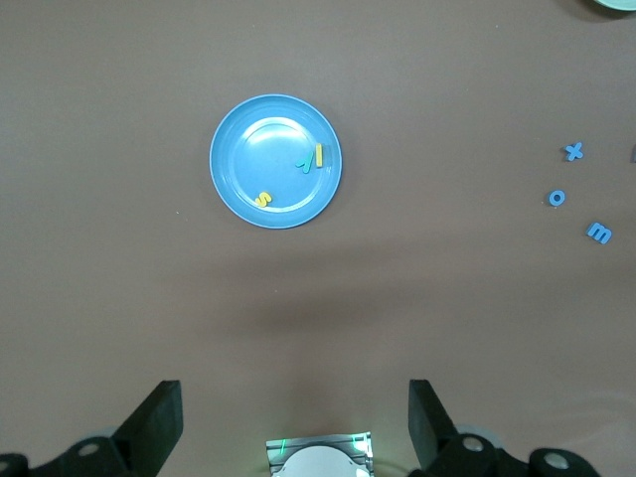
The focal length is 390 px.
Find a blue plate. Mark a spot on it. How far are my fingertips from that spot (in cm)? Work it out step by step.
Where the fingertips would meet: at (296, 388), depth ~ 16.4 cm
Blue plate: at (268, 136), depth ~ 58.3 cm
Forward = object depth - fingertip depth = 58.3 - 16.4 = 41.9 cm
Right of the fingertips ~ -6.9 cm
Down from the fingertips ~ -22.3 cm
Distance = sqrt(forward**2 + right**2 + down**2) = sqrt(41.9**2 + (-6.9)**2 + (-22.3)**2) = 48.0 cm
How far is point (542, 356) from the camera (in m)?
0.68
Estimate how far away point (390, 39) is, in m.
0.56
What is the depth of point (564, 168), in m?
0.60
